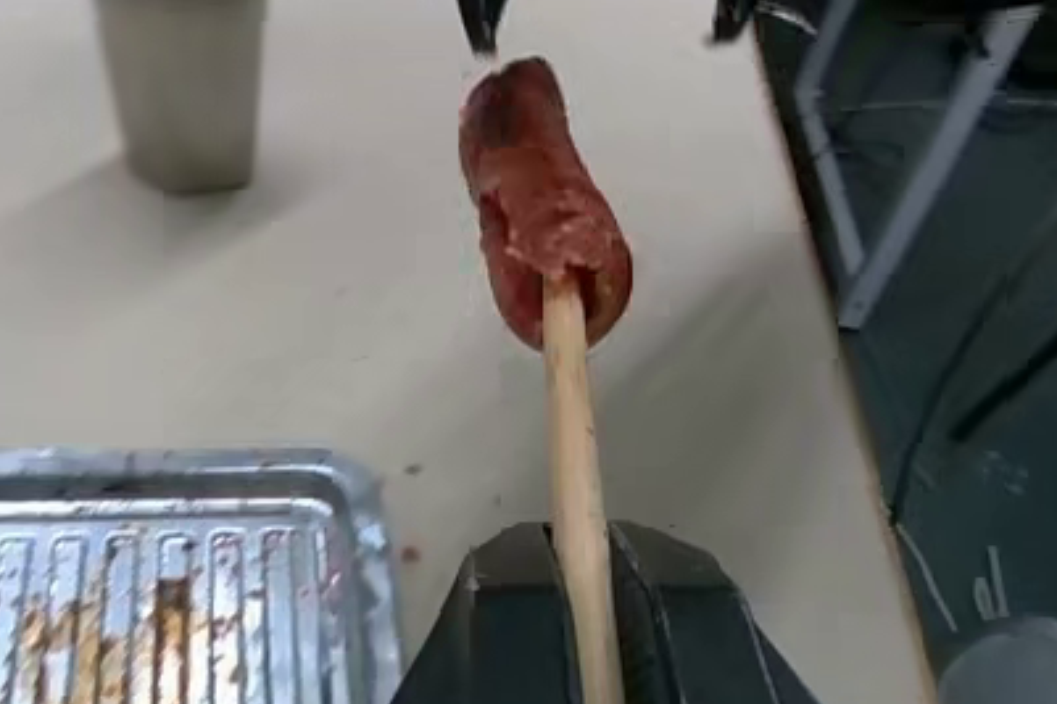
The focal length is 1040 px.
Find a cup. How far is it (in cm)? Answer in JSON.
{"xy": [180, 40], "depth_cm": 31.6}
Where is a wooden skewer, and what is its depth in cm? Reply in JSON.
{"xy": [575, 420], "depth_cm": 10.5}
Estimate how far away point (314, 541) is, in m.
0.253
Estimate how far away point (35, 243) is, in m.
0.330
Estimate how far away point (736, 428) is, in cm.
31.4
